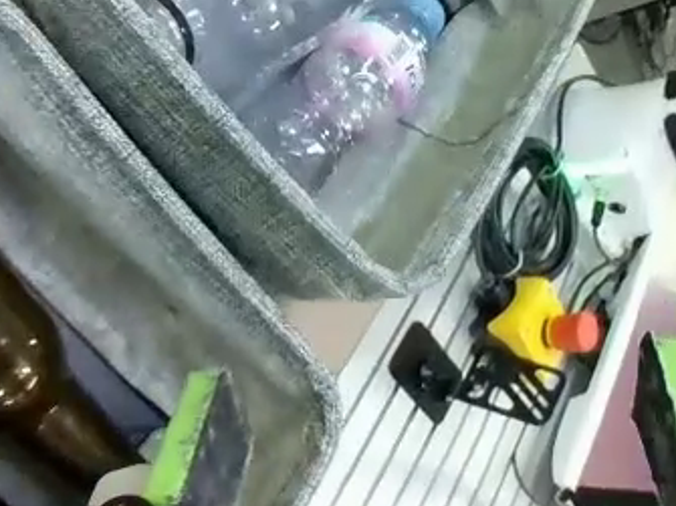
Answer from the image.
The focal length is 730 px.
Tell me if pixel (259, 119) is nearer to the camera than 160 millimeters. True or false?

false

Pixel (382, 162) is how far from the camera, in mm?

about 393 millimeters

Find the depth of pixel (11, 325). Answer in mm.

about 234 millimeters

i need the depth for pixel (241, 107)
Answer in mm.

about 359 millimeters

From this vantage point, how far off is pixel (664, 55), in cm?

about 277.6 centimeters

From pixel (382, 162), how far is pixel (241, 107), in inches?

about 3.3 inches

